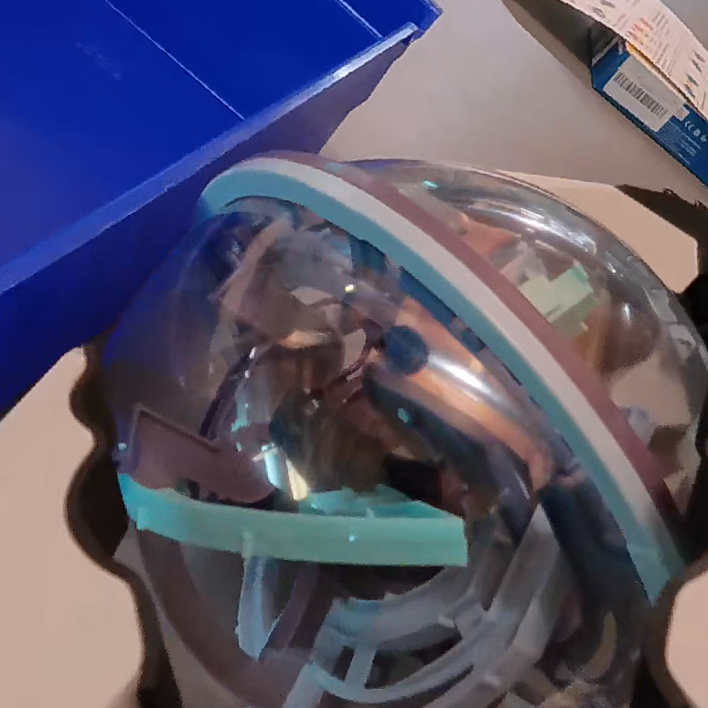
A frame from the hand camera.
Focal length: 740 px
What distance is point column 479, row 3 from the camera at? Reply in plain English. It's about 717mm away.
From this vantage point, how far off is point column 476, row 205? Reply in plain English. Maybe 142mm.
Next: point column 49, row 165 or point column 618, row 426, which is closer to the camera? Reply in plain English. The nearer one is point column 618, row 426.
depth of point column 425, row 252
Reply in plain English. It's about 118mm away.
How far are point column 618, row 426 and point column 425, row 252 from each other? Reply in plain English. Roughly 41mm in a straight line.
